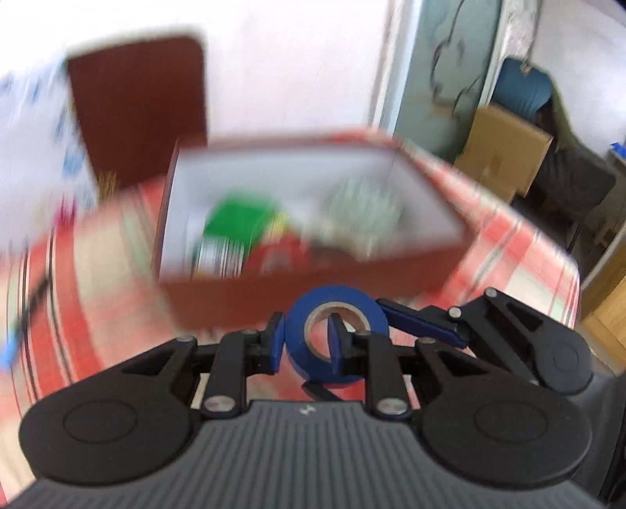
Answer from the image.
Is point (260, 79) in excess of 230 mm from the lens? (Y/N) -> Y
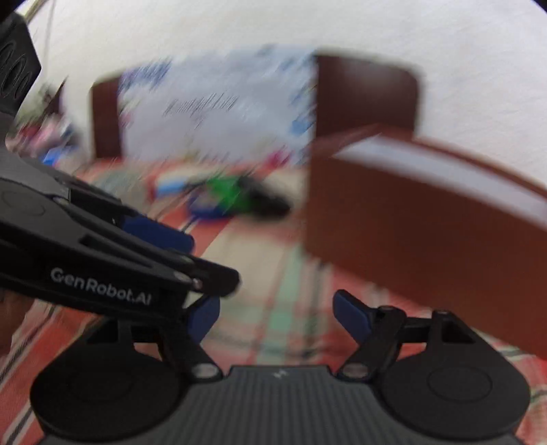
Is point (80, 137) in excess of 200 mm from the lens? (Y/N) -> Y
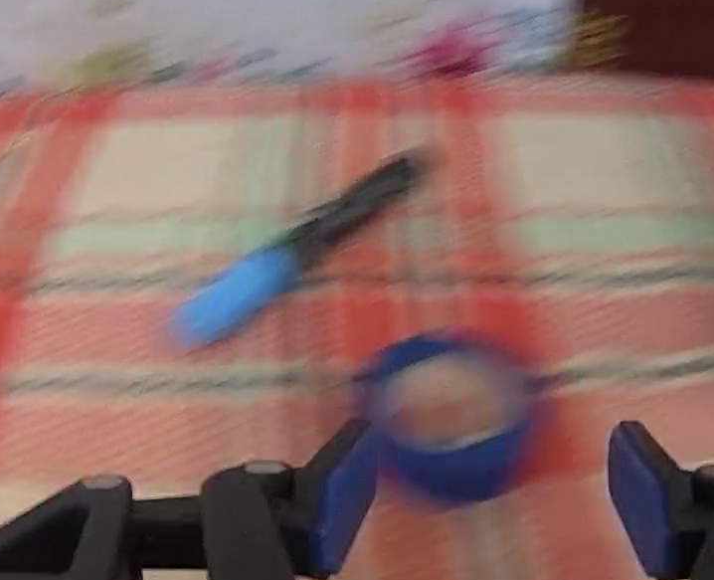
Is point (694, 37) in excess of 1000 mm from the lens? (Y/N) -> N
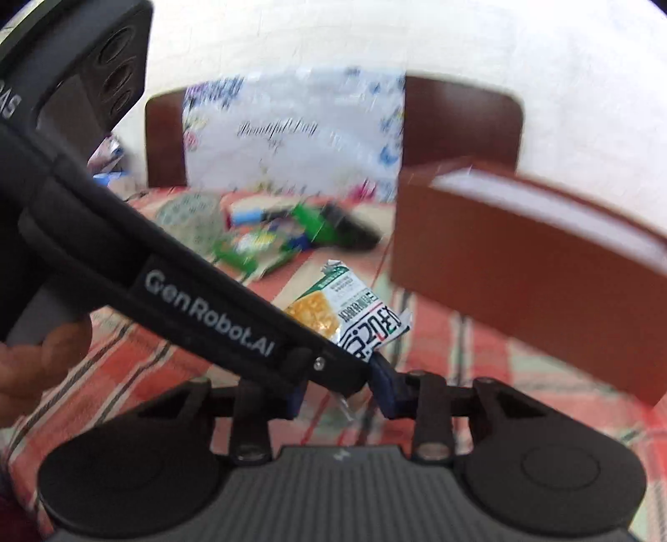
Is point (252, 46) in excess of 800 mm from the lens? (Y/N) -> N
